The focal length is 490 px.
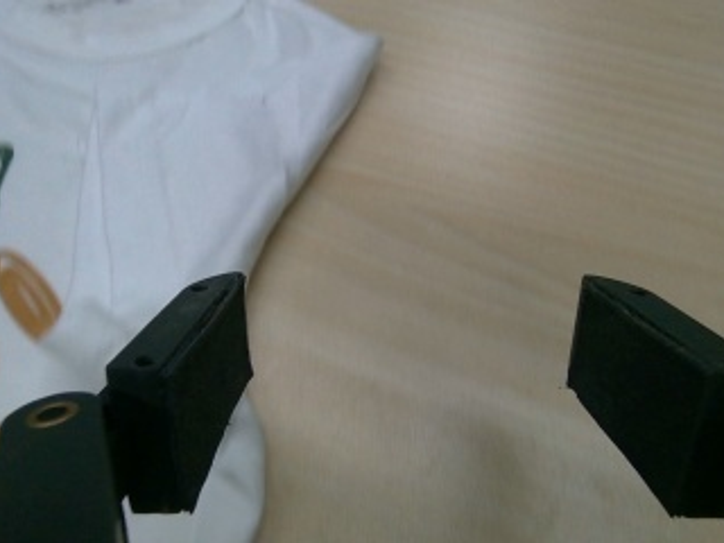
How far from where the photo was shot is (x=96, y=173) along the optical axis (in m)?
0.179

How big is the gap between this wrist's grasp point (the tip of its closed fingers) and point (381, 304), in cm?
4.2

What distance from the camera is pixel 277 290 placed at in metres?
0.156

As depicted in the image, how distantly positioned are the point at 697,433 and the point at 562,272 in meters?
0.098

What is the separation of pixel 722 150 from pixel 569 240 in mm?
84

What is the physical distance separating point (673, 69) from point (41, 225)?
26.5 centimetres

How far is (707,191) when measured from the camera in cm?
18.0

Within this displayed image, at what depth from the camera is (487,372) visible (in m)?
0.143

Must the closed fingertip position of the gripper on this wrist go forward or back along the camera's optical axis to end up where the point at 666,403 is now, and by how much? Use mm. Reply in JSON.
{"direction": "back", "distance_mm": 40}

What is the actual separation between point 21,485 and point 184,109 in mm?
172

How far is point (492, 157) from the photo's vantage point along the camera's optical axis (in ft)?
0.618

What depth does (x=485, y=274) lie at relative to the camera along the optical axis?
16.0 centimetres

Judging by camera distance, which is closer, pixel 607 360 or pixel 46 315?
pixel 607 360

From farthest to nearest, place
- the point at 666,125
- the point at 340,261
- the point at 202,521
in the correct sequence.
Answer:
the point at 666,125 → the point at 340,261 → the point at 202,521

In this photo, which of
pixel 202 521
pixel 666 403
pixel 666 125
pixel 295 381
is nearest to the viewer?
pixel 666 403

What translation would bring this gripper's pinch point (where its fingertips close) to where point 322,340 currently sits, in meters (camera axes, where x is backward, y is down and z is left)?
(-0.035, 0.014, 0.021)

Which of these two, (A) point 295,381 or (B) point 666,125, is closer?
(A) point 295,381

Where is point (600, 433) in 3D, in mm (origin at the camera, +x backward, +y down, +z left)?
(-134, 44, -65)

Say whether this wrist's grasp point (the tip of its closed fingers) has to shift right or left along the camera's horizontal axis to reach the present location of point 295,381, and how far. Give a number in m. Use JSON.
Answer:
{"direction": "left", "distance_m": 0.028}

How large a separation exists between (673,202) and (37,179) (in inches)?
9.09

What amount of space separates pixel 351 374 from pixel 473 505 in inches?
1.84

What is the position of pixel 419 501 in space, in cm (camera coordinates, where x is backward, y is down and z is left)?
(-12.4, 5.8, -1.5)

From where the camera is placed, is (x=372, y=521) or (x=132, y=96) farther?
(x=132, y=96)

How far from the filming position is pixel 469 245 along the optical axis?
166mm

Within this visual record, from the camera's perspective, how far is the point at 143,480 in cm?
6.8

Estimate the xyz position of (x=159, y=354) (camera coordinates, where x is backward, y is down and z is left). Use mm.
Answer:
(-69, 12, 28)

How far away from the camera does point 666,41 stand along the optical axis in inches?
9.08
